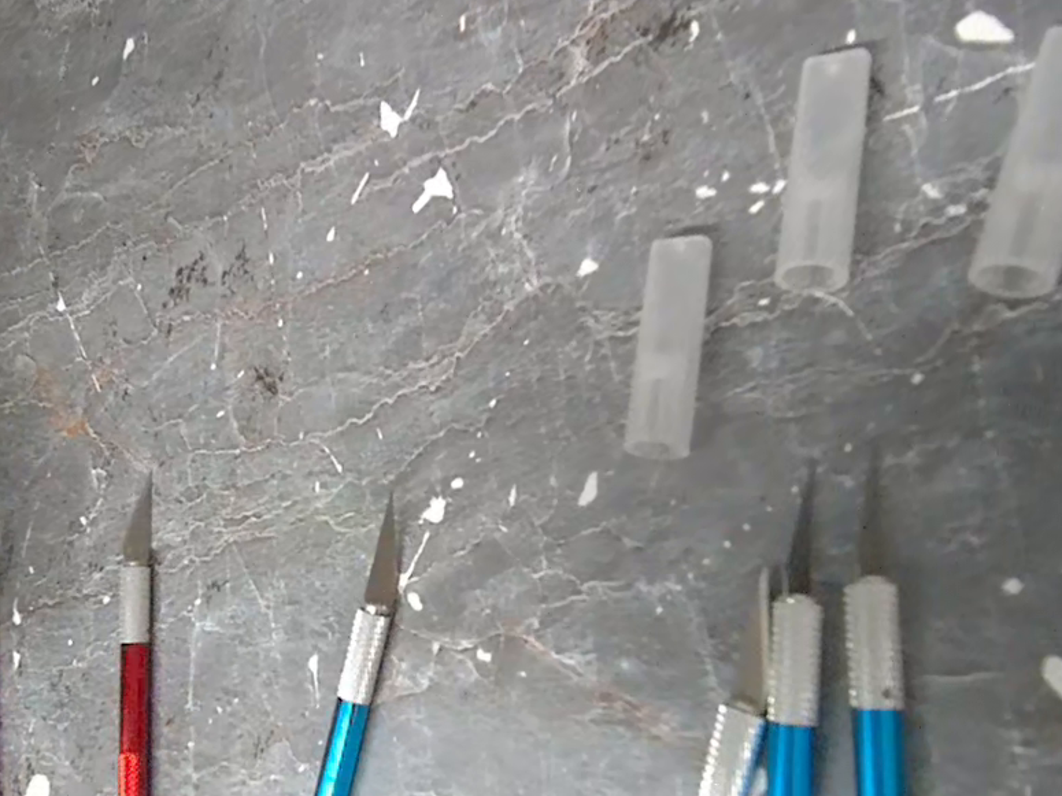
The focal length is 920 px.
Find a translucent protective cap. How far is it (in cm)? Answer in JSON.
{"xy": [681, 259], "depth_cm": 18.2}
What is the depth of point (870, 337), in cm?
16.7
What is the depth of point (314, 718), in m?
0.226
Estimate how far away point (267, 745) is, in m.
0.232
